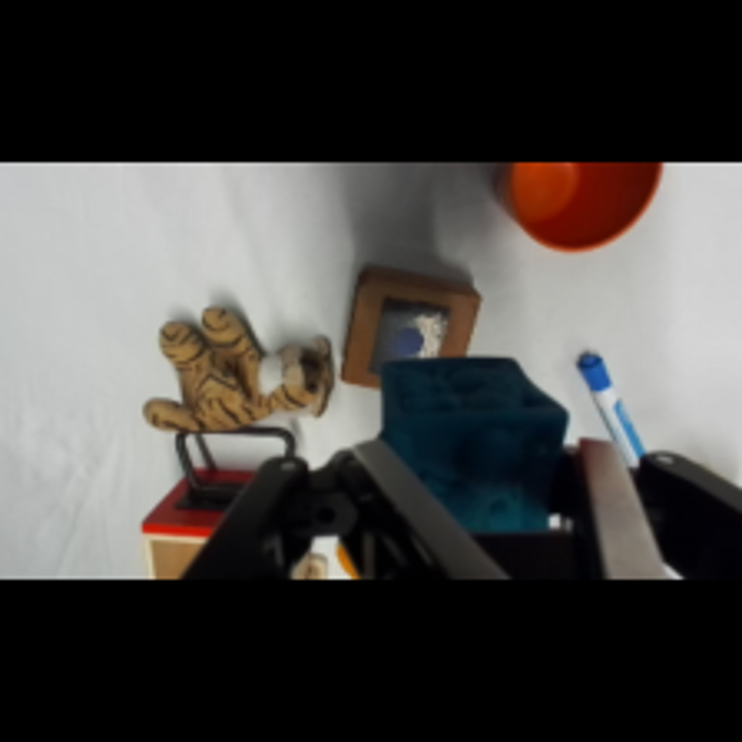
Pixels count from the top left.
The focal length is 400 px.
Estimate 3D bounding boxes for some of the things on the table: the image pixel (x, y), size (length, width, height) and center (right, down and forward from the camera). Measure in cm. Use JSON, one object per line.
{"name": "tiger plush toy", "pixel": [226, 382], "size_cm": [12.7, 8.9, 7.3], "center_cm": [-9.9, -0.5, 31.1]}

